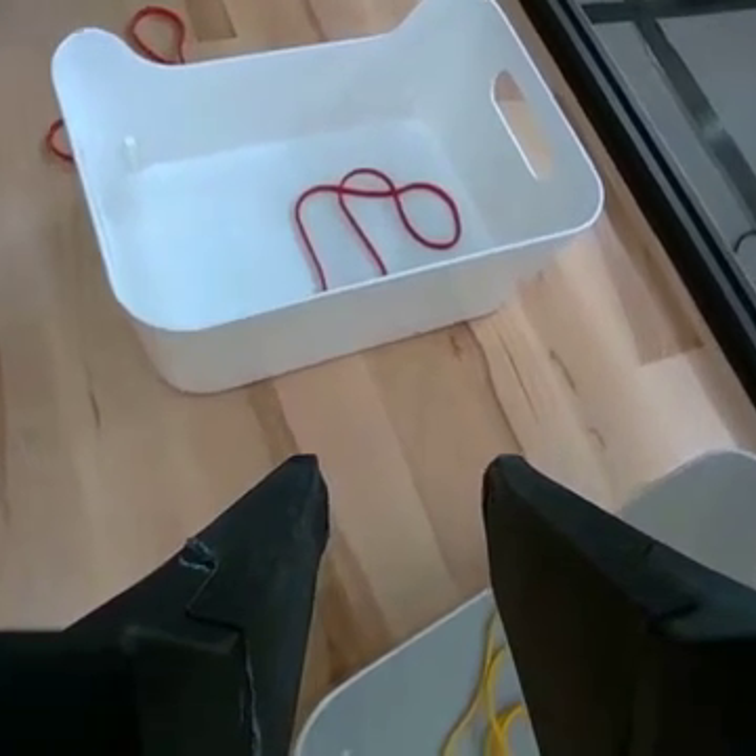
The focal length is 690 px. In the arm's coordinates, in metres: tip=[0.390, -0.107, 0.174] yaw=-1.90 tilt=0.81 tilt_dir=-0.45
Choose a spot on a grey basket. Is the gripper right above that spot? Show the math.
Grey basket: pixel (729, 536)
Where the gripper would land: (317, 616)
Gap right in the image ≈ 0.156 m
Gap up in the image ≈ 0.028 m
Image right, in the arm's axes = (cos(yaw), sin(yaw)) = (cos(-1.90), sin(-1.90)) = (-0.323, -0.946)
Image up, in the arm's axes = (-sin(yaw), cos(yaw)) = (0.946, -0.323)
Move = gap right × image right + gap up × image up = 0.156 × (-0.323, -0.946) + 0.028 × (0.946, -0.323) = (-0.024, -0.157) m
New position = tip + move = (0.390, -0.107) + (-0.024, -0.157) = (0.366, -0.264) m
Length of the move = √((-0.024)² + (-0.157)²) = 0.159 m
Lined up (within 0.02 m)? 0.159 ≥ 0.02, so no
